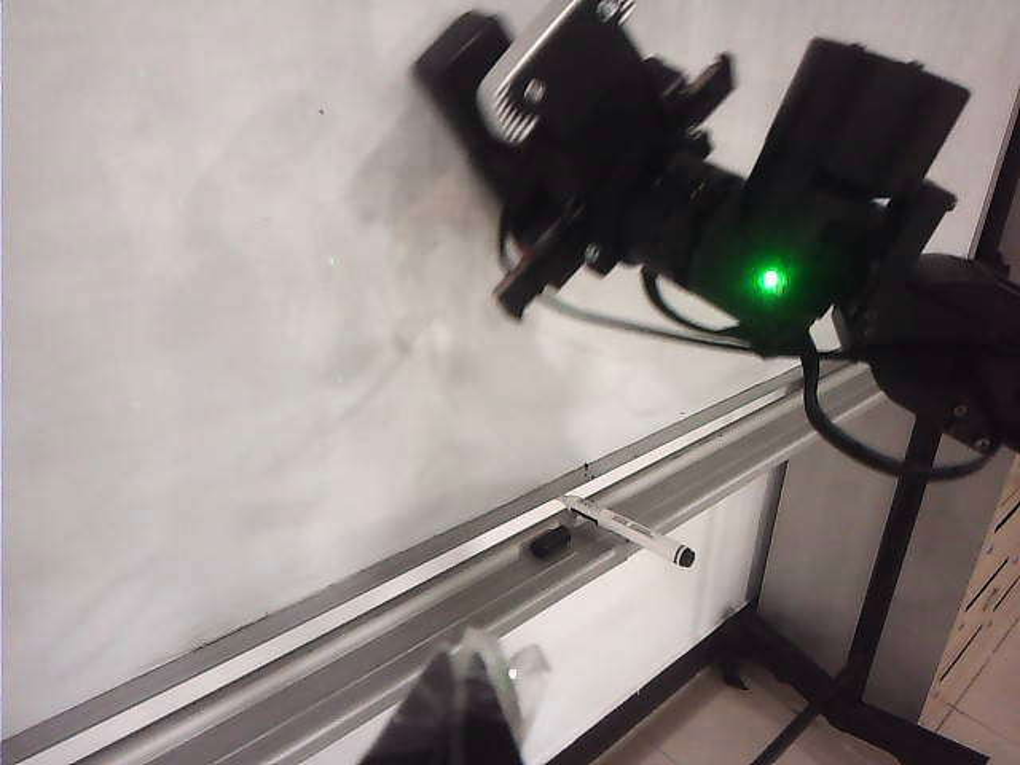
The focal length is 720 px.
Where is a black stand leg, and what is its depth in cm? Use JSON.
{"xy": [893, 558], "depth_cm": 151.2}
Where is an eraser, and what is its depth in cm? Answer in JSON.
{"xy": [459, 58], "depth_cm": 35.6}
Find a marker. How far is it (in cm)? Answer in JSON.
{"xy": [628, 531], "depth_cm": 56.8}
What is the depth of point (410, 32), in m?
0.366
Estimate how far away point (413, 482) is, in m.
0.492
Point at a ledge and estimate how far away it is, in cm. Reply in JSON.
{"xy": [480, 580], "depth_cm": 54.2}
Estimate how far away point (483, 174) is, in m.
0.417
